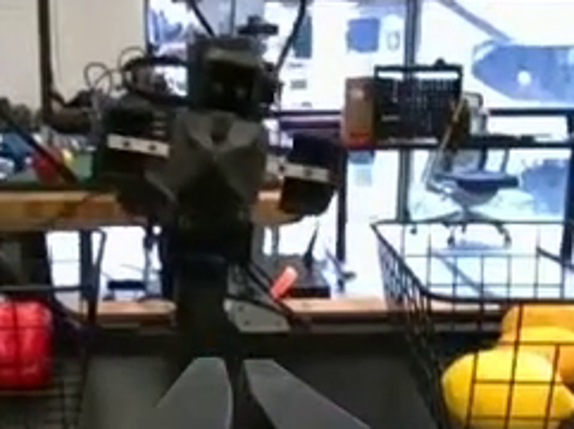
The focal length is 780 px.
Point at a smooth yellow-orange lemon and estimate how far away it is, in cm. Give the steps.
Position in the image: (508, 401)
Opposite edges: (444, 394), (572, 394)
Span in pixels = 572 − 444 = 128 px
Actual span ≈ 8.7 cm
Depth = focal length × actual span / span in pixels = 780 × 8.7 / 128 = 53.0 cm
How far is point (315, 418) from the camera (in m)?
0.085
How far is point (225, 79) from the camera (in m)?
0.604
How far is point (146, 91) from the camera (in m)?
0.603
